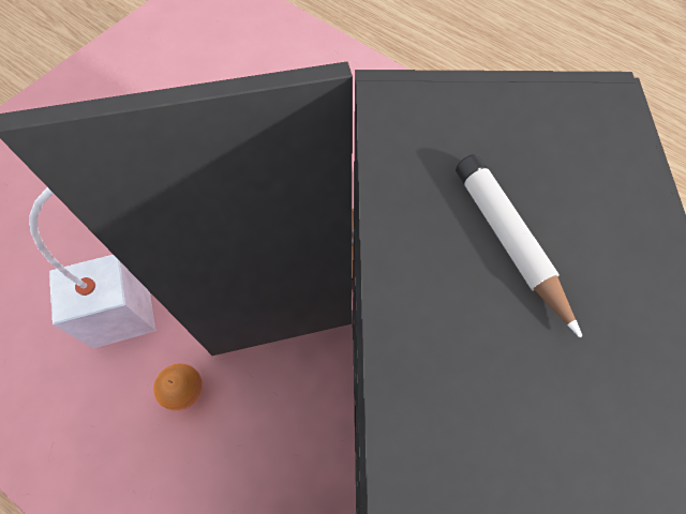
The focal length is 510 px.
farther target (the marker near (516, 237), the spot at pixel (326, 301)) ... The spot at pixel (326, 301).
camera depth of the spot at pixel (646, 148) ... 12 inches.
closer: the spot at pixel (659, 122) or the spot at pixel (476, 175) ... The spot at pixel (476, 175).
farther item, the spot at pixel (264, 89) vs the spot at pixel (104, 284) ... The spot at pixel (104, 284).
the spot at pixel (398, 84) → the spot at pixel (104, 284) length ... 21 inches.
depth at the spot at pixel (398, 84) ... 13 inches.
